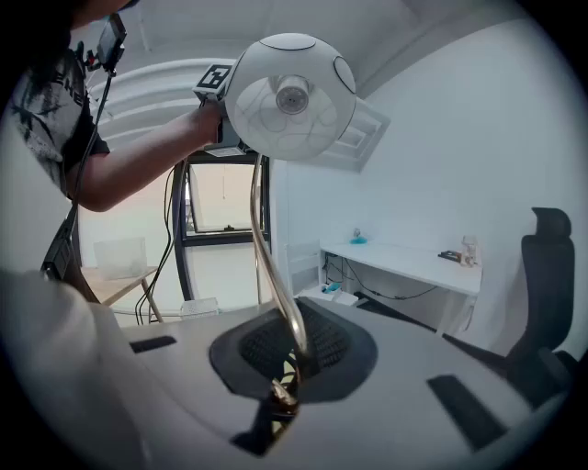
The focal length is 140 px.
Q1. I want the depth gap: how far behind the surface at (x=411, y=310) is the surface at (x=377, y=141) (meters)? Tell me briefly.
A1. Approximately 0.400 meters.

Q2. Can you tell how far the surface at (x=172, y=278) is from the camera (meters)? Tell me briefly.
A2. 1.115 meters from the camera.

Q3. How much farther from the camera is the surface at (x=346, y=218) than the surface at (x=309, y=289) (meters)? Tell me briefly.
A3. Around 0.196 meters deeper.

